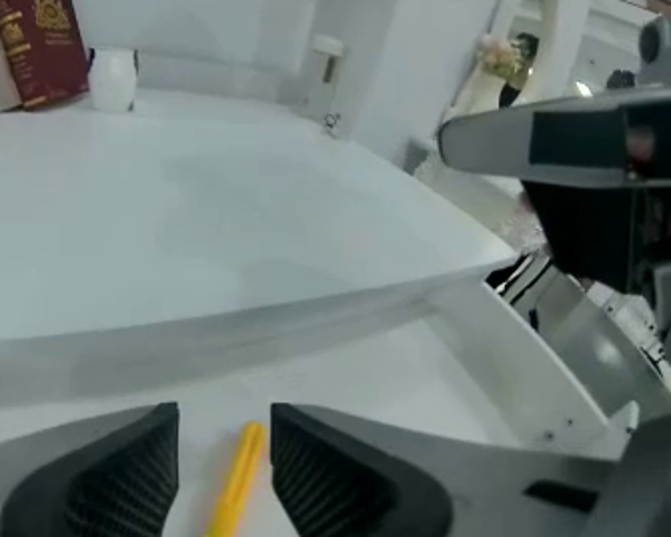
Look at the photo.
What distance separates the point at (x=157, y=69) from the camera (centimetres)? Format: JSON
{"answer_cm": 46.6}

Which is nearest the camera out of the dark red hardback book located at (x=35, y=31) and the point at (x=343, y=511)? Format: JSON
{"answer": "point at (x=343, y=511)"}

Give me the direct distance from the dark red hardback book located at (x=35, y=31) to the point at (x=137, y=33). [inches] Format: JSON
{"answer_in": 9.4}

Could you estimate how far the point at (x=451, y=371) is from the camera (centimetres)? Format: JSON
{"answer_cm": 37.6}

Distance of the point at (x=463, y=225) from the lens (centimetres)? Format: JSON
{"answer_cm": 41.0}

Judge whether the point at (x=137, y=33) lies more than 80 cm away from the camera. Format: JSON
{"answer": false}

